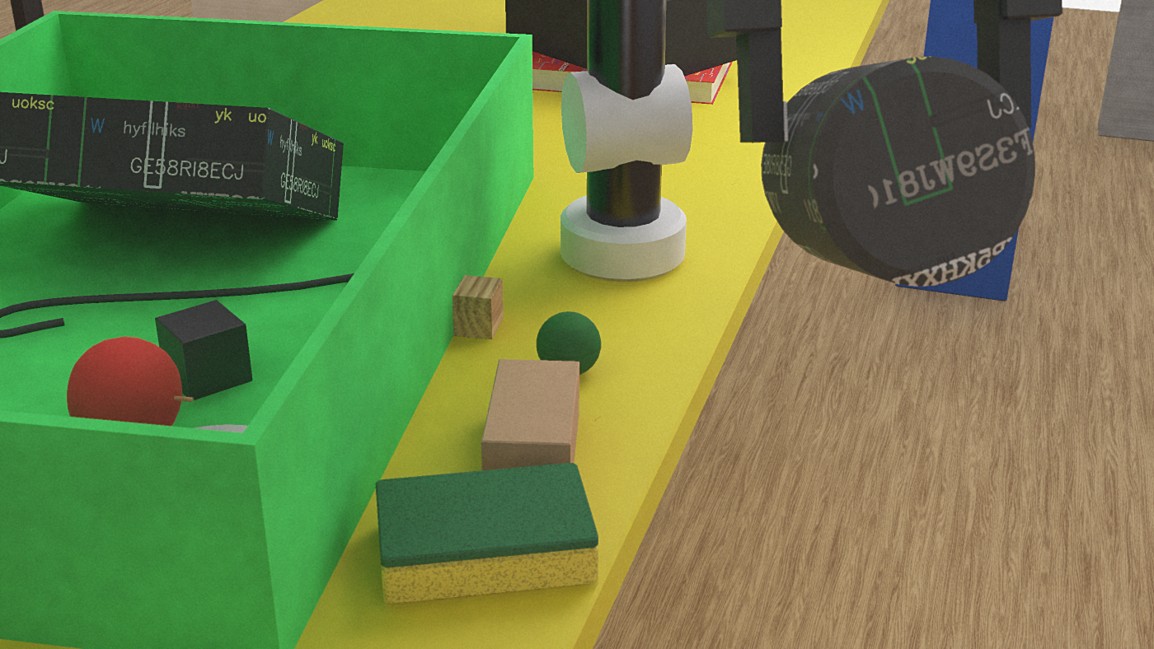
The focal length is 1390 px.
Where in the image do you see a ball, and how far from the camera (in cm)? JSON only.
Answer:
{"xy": [569, 340], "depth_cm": 83.1}

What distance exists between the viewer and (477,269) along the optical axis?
0.959 metres

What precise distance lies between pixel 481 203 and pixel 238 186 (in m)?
0.163

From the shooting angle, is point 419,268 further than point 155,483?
Yes

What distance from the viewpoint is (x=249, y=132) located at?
35.53 inches

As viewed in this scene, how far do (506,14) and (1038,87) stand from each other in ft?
5.269

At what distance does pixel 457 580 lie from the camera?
2.167 ft

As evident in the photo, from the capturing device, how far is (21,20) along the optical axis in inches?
143.24

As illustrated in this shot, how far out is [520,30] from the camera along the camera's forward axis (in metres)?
1.388

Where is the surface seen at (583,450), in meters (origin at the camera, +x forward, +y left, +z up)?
(0.783, -0.003, -0.071)

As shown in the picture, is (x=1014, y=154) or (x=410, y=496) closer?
(x=1014, y=154)

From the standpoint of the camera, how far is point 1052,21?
2615 mm

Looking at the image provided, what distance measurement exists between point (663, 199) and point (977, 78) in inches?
19.26

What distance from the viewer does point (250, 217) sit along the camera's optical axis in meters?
1.064

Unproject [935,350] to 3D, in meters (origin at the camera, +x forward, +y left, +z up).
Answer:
(2.706, -0.697, -0.050)

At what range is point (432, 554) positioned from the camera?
65.2 centimetres

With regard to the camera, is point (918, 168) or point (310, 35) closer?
point (918, 168)

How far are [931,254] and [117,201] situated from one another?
69.6cm

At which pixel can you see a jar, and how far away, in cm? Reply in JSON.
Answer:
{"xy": [903, 170], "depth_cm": 53.4}
